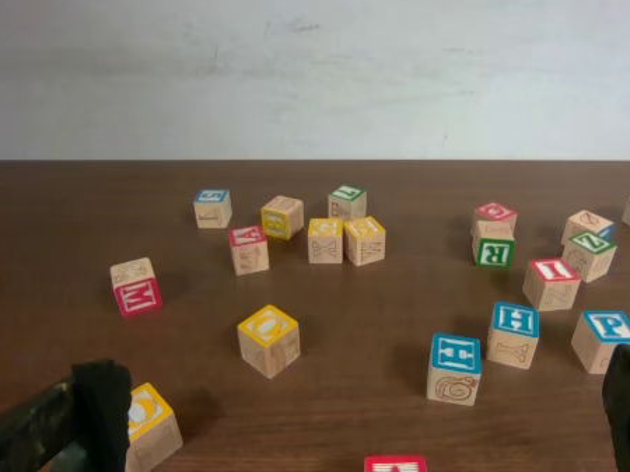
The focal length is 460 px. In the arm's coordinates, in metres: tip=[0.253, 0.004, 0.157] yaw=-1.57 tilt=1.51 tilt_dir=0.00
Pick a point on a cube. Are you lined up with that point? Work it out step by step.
Cube: at (454, 369)
Where the gripper would land if it went straight down: below the image
Gap right in the image: about 0.063 m
Gap up in the image: about 0.128 m
Image right, in the arm's axes = (cos(yaw), sin(yaw)) = (cos(-1.57), sin(-1.57)) = (0.001, -1.000)
Image up, in the arm's axes = (-sin(yaw), cos(yaw)) = (1.000, 0.001)
Move = gap right * image right + gap up * image up = 0.063 * (0.001, -1.000) + 0.128 * (1.000, 0.001) = (0.128, -0.063) m
New position = tip + move = (0.253, 0.004) + (0.128, -0.063) = (0.381, -0.059) m
Distance to move = sqrt(0.128^2 + (-0.063)^2) = 0.143 m
Lined up (within 0.02 m)? 0.143 >= 0.02, so no
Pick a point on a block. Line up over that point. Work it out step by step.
Block: at (266, 331)
Where the gripper would land if it went straight down: below the image
Gap right in the image: about -0.056 m
Gap up in the image: about 0.159 m
Image right, in the arm's axes = (cos(yaw), sin(yaw)) = (cos(-1.57), sin(-1.57)) = (0.001, -1.000)
Image up, in the arm's axes = (-sin(yaw), cos(yaw)) = (1.000, 0.001)
Move = gap right * image right + gap up * image up = -0.056 * (0.001, -1.000) + 0.159 * (1.000, 0.001) = (0.159, 0.056) m
New position = tip + move = (0.253, 0.004) + (0.159, 0.056) = (0.412, 0.060) m
Distance to move = sqrt(0.159^2 + 0.056^2) = 0.169 m
Already lined up (within 0.02 m)? 0.169 >= 0.02, so no
